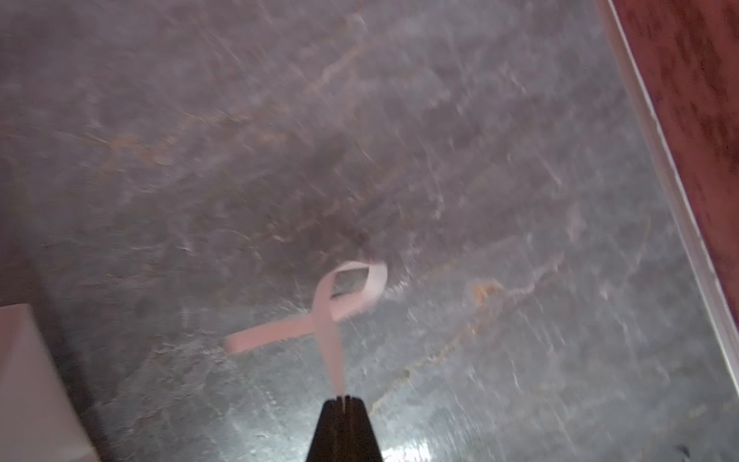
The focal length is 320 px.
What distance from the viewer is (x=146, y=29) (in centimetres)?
21.4

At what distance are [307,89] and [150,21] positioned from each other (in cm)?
12.0

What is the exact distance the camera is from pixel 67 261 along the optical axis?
187mm

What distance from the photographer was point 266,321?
19.8 cm

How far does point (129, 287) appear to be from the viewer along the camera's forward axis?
0.19 meters

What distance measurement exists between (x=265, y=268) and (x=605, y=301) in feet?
0.74

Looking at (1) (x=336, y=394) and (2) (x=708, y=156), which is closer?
(1) (x=336, y=394)

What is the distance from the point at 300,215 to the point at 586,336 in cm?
20.1

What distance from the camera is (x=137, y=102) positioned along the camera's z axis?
0.21 metres

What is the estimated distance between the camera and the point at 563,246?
23.0 centimetres

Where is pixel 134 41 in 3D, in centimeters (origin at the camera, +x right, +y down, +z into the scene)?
(-16.5, -12.4, 21.2)

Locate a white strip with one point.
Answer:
[323,312]

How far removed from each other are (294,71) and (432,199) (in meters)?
0.13

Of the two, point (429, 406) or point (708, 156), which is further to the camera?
point (708, 156)

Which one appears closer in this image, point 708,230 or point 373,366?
point 373,366

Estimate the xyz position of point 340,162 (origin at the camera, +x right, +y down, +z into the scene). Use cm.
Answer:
(-2.0, -4.3, 21.8)

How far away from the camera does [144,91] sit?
0.21m

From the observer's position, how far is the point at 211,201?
0.20 metres
